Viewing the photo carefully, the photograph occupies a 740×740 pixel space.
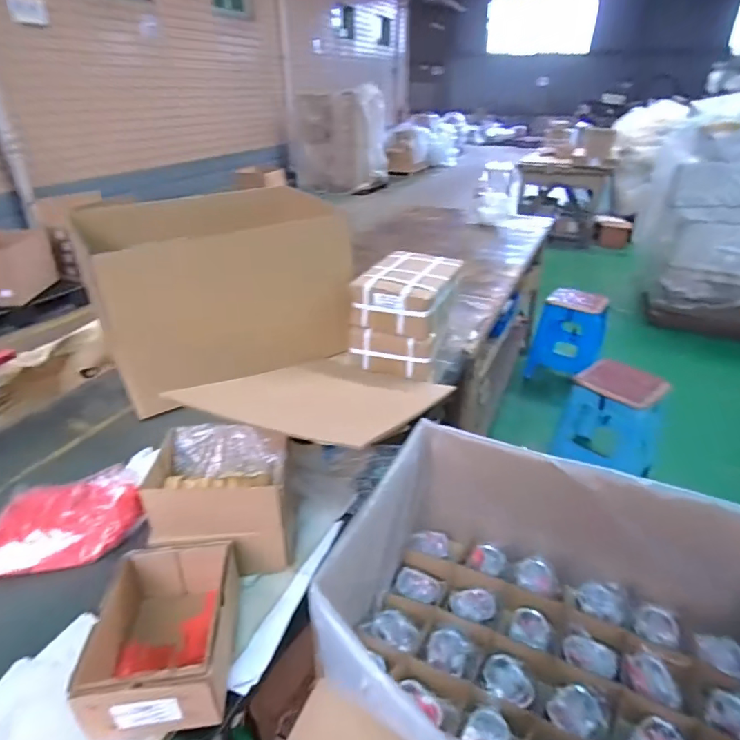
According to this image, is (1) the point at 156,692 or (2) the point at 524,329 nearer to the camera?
(1) the point at 156,692

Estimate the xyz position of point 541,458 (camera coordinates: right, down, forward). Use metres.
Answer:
(0.272, 0.141, 0.762)

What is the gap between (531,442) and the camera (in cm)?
211.3

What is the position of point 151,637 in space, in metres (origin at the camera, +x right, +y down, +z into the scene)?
(-0.312, 0.381, 0.684)

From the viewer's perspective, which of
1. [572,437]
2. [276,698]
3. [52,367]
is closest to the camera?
[276,698]

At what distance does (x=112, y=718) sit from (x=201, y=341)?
0.783m

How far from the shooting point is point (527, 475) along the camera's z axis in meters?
0.799

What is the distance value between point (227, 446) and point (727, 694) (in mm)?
823

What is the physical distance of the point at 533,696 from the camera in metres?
0.708

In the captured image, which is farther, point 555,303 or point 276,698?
point 555,303

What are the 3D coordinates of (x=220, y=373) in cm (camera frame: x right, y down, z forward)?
(-36.9, 0.8, 118.6)

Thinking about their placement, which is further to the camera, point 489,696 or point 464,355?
point 464,355

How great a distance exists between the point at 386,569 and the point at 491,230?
7.216ft

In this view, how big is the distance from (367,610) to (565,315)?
2059 mm

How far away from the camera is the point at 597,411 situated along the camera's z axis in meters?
1.839

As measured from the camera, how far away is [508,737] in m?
0.658

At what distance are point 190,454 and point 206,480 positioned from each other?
53 millimetres

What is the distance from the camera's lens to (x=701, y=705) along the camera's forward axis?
0.693m

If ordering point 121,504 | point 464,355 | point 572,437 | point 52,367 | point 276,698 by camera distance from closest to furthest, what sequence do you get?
point 121,504
point 276,698
point 464,355
point 52,367
point 572,437

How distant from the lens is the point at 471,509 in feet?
2.970

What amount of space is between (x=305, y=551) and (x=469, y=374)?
2.718 ft

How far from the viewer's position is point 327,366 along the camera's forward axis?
4.177ft

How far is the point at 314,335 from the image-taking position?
1.254 meters
